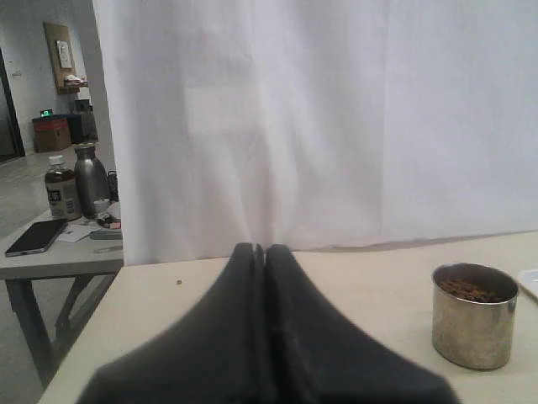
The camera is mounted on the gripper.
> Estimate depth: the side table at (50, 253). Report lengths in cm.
81.8cm.
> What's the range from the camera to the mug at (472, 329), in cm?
Around 41.3cm.
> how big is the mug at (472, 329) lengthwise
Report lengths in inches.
I'd put the mug at (472, 329) at 4.4in.
